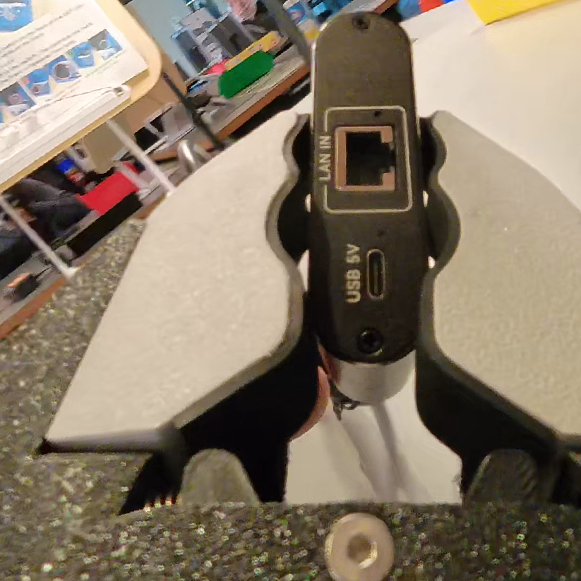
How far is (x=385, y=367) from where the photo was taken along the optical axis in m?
0.104

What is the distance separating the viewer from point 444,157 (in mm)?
103

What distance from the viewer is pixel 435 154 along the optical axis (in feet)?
0.350

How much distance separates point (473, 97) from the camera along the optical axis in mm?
436

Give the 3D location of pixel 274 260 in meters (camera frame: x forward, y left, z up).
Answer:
(0.088, 0.002, 0.005)

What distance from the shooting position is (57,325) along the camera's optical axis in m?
0.083

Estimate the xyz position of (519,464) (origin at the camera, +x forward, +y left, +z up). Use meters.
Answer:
(0.062, -0.024, -0.017)

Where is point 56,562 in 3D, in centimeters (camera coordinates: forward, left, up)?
(5.8, 1.9, -2.2)

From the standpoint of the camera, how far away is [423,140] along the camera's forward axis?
11.2 centimetres

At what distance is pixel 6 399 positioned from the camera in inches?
2.98

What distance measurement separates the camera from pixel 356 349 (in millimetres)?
104

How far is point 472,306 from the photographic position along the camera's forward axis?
78 millimetres
